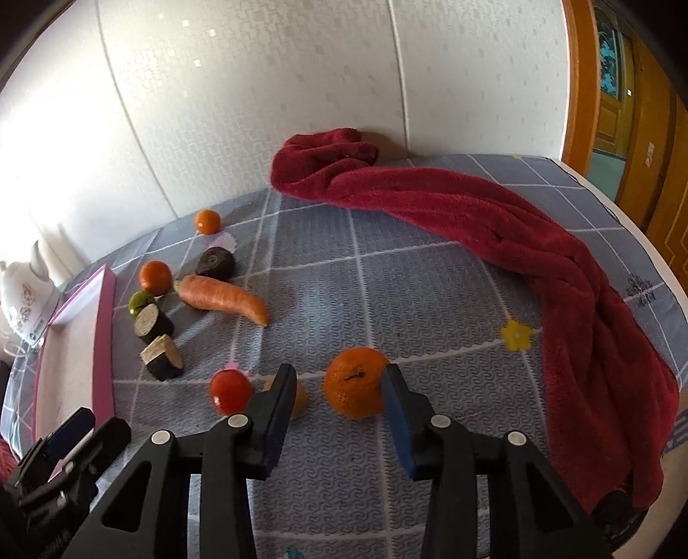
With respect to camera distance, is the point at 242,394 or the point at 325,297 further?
the point at 325,297

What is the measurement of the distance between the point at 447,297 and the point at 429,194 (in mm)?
93

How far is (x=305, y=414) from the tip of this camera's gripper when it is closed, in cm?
4.5

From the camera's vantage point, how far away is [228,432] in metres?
0.070

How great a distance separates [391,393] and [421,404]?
16mm

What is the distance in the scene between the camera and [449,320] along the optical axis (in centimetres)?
17.5

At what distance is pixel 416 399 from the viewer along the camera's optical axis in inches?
3.51

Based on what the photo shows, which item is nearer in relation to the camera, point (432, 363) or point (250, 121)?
point (432, 363)

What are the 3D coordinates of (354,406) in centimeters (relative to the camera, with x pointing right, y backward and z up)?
(0.9, -12.7, -5.4)

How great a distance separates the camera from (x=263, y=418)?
0.080 m

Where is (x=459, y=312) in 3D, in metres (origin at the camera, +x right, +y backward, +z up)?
(0.088, -0.177, -0.009)

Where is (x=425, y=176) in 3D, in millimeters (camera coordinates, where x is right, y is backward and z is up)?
(79, -212, 113)

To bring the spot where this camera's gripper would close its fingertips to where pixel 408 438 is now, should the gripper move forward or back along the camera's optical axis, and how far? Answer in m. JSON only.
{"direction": "back", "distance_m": 0.058}

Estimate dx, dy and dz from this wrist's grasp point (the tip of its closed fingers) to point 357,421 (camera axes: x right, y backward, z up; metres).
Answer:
(0.010, -0.014, -0.035)

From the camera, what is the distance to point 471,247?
205mm

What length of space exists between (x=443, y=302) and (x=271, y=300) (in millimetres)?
137

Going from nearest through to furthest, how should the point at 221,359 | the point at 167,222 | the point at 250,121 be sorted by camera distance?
the point at 221,359 → the point at 250,121 → the point at 167,222

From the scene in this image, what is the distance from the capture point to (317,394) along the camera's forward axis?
159mm

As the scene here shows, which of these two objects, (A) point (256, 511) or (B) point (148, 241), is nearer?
(A) point (256, 511)

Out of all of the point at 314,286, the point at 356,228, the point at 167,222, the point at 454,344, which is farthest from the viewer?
the point at 167,222

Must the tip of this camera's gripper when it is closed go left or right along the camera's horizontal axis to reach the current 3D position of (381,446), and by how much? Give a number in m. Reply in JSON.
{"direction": "right", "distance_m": 0.023}

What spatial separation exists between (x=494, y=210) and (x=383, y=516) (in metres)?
0.225

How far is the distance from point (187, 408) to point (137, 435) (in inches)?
2.50

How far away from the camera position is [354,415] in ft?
0.428

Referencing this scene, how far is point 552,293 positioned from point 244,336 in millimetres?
239

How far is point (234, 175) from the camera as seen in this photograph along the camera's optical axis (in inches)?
13.68

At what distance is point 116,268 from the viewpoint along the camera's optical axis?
33.3cm
